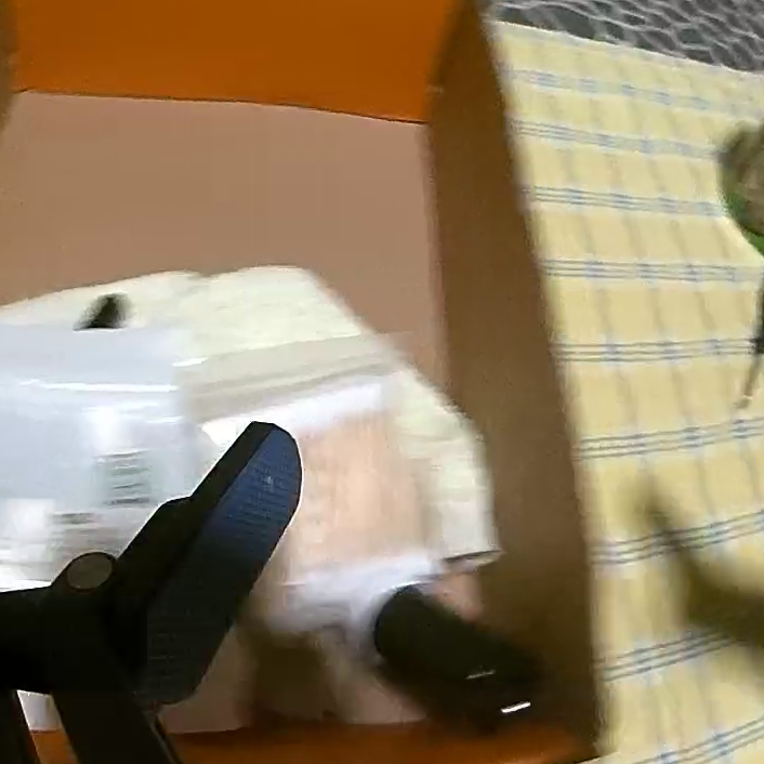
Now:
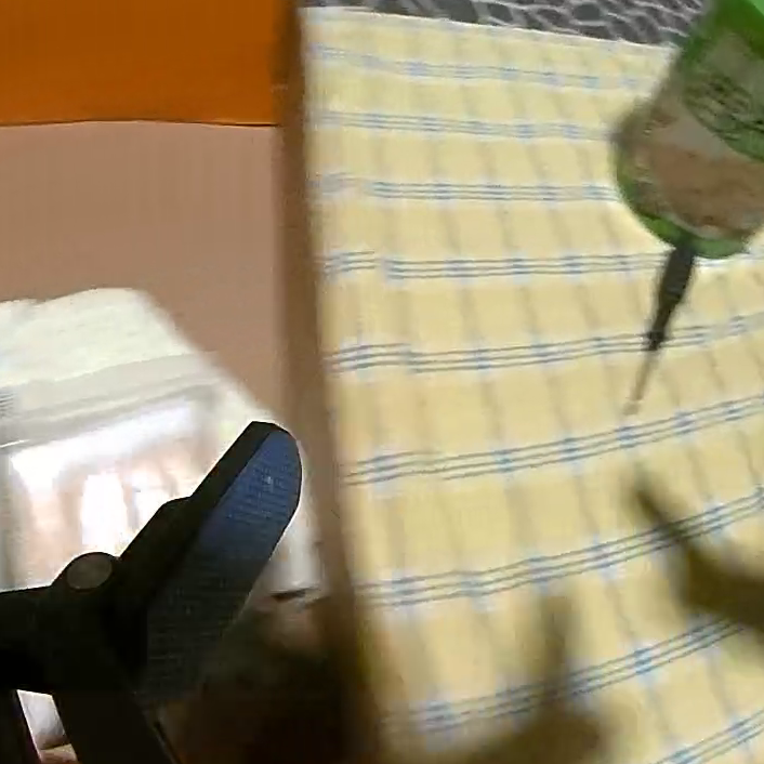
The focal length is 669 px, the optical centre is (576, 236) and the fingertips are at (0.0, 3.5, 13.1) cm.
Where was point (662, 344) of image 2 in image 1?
out of view
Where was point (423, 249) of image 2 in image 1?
[563, 249]
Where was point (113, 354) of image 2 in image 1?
[286, 331]
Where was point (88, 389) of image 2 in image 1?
[266, 364]
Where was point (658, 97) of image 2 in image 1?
out of view
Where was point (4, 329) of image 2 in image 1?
[167, 300]
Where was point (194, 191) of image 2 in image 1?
[345, 178]
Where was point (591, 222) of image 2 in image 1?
[704, 234]
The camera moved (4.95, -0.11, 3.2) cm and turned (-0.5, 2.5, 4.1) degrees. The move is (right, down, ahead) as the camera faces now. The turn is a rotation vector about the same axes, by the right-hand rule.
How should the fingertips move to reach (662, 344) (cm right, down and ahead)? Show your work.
Same point in image 1: out of view, so can't triangulate
Estimated depth ≈ 32.0 cm
Right of the camera = (x - centre x) × depth / focal length = (662 - 576) × 32.0 / 669 = 4.1 cm
Down from the camera = (y - centre y) × depth / focal length = (344 - 236) × 32.0 / 669 = 5.2 cm
From the fingertips = (right, down, depth) - fingertips = (4.1, 5.2, 32.0) - (0.0, 3.5, 13.1) = (4.1, 1.7, 18.9) cm
Would the fingertips close on that exact spot? no
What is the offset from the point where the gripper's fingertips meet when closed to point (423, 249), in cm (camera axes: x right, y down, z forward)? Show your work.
Same point in image 1: (563, 249)
Lens distortion: small
Without the rotation = (563, 249) rotated by (0.5, -2.5, -4.1) degrees = (535, 245)
Parallax in x = 535 - 423 = 112 px
Pixels from centre = 535 - 576 = -41 px
Depth = (focal length × move right - pixels from centre × move ahead) / parallax = (669 × 4.95 - (-41) × 3.2) / 112 = (3311.55 - (-131.2)) / 112 = 3442.75 / 112 = 30.7 cm
Right of the camera = (x - centre x) × depth / focal length = (423 - 576) × 30.7 / 669 = -7.0 cm
Down from the camera = (y - centre y) × depth / focal length = (249 - 236) × 30.7 / 669 = 0.6 cm
From the fingertips = (right, down, depth) - fingertips = (-7.0, 0.6, 30.7) - (0.0, 3.5, 13.1) = (-7.0, -2.9, 17.6) cm
Would the fingertips close on that exact spot? no
